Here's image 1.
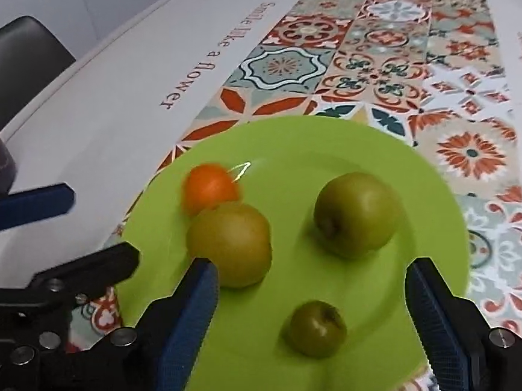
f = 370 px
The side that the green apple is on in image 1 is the right.
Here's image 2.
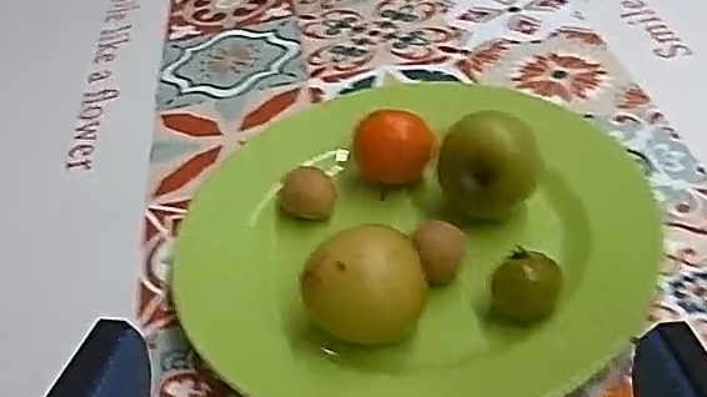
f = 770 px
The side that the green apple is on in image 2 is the right.
